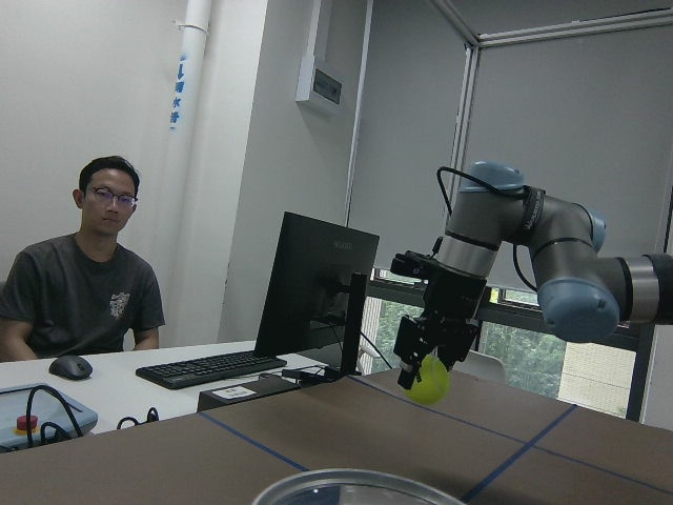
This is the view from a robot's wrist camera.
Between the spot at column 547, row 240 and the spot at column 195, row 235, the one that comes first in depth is the spot at column 547, row 240.
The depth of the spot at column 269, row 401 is 0.861 metres.
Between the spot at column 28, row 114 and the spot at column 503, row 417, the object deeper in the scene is the spot at column 28, row 114.
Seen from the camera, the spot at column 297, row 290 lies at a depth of 1.097 metres.
